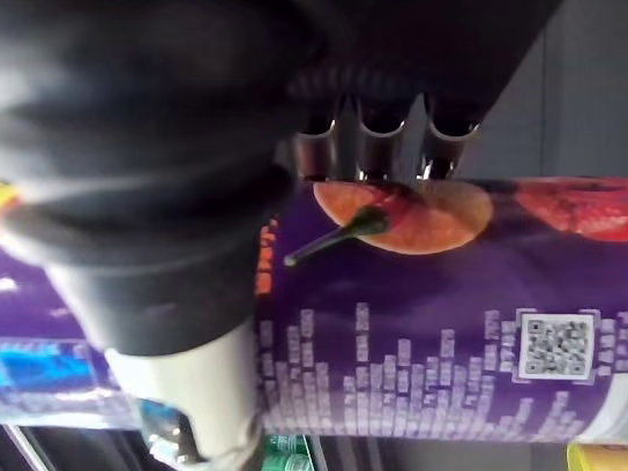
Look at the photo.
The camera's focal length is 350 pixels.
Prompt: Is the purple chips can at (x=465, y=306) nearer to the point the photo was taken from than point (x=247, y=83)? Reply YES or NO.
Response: NO.

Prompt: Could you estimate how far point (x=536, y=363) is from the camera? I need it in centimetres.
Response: 7.8

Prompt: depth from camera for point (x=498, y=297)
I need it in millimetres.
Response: 79

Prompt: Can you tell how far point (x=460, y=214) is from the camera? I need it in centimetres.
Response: 8.8

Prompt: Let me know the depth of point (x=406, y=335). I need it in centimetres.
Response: 8.0

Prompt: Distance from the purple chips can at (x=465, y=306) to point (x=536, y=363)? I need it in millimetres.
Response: 21

